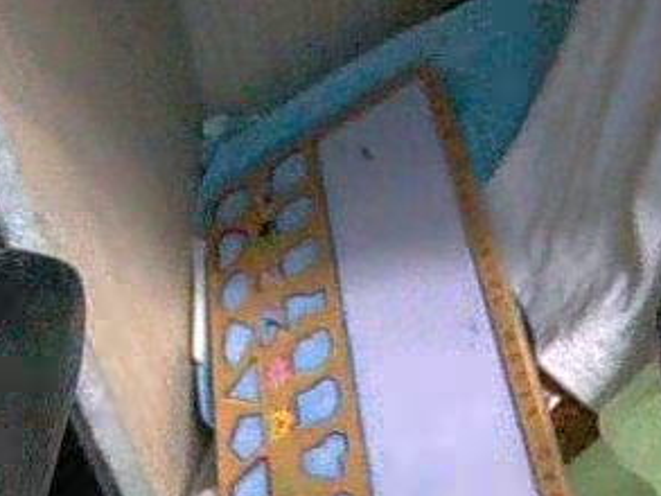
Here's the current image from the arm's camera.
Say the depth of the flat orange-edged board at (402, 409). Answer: about 0.496 m
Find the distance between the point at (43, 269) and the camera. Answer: about 0.096 m
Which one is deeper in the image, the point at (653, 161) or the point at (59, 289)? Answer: the point at (653, 161)
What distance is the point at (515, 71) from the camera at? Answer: about 0.558 m
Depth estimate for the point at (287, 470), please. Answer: about 0.522 m
